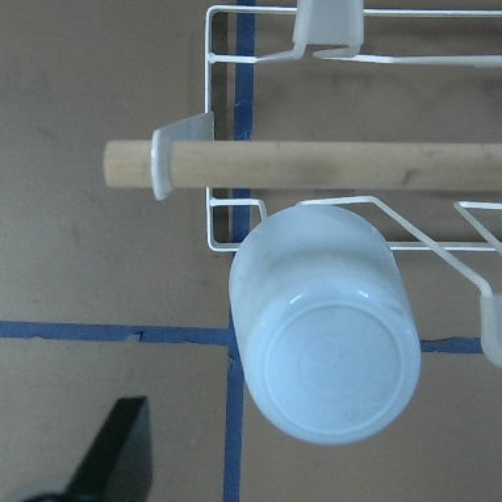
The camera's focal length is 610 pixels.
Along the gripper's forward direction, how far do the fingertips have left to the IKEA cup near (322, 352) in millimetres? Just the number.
31
